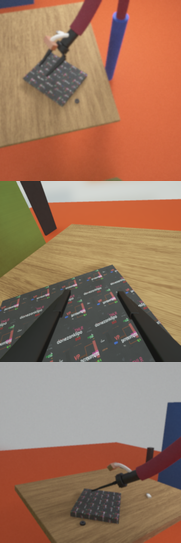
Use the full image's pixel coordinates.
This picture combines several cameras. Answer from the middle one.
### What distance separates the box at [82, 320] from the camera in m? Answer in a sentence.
It's roughly 0.130 m from the lens.

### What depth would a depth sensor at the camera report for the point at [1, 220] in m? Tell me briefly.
0.414 m or so.

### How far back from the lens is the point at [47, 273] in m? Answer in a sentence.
The point at [47, 273] sits about 0.233 m away.

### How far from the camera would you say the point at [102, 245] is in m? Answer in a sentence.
I'd estimate 0.302 m.

